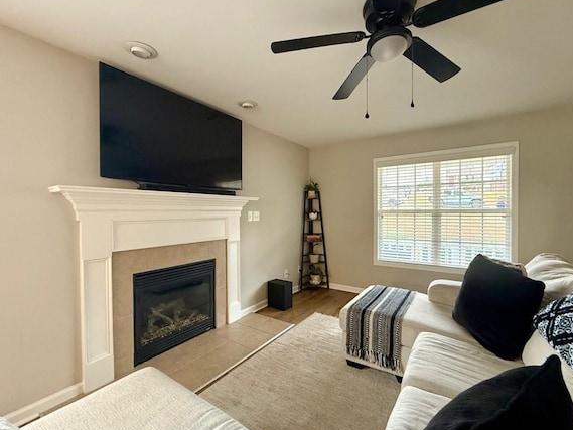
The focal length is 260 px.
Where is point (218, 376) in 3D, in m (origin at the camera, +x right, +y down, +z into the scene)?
(-0.54, 1.27, 2.07)

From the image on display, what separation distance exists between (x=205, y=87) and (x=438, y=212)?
3235 mm

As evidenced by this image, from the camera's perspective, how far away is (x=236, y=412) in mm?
1695

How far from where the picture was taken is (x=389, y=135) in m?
3.83

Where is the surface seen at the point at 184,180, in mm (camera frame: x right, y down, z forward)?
(-962, -325, 2513)

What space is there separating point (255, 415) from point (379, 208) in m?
3.13

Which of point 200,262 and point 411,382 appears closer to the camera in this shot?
point 411,382

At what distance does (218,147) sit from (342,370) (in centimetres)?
241

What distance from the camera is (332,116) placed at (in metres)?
3.09

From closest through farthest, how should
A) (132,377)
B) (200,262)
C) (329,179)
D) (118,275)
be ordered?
(132,377), (118,275), (200,262), (329,179)

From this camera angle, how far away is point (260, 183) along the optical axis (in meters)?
3.54

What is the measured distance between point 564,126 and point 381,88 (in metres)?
2.15

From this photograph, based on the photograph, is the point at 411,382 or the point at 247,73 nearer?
the point at 411,382

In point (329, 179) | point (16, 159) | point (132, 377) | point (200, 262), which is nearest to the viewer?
point (132, 377)

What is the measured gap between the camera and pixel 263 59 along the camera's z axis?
1952 mm

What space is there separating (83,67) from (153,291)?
1845mm

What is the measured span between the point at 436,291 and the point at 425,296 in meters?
0.25

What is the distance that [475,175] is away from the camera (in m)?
3.29

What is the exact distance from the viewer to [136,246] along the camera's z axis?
220cm

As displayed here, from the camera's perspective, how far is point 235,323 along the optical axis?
3.03m

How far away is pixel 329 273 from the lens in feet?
14.5

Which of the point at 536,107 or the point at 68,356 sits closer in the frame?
the point at 68,356

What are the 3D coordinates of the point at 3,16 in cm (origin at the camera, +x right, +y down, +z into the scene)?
(-163, -114, 155)
